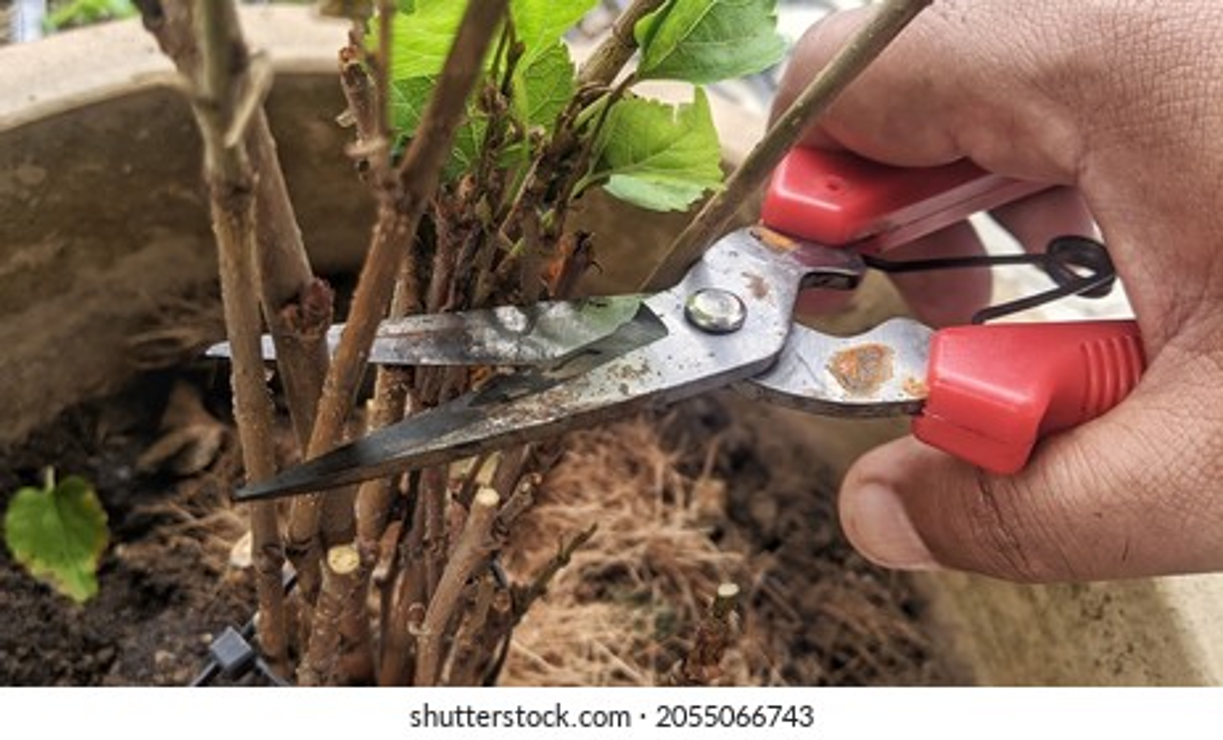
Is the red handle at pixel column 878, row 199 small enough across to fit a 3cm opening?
yes

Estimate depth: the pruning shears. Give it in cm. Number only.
34.0

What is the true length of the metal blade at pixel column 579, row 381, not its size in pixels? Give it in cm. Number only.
9.6

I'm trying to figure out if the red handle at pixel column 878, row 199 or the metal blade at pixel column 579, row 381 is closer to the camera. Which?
metal blade

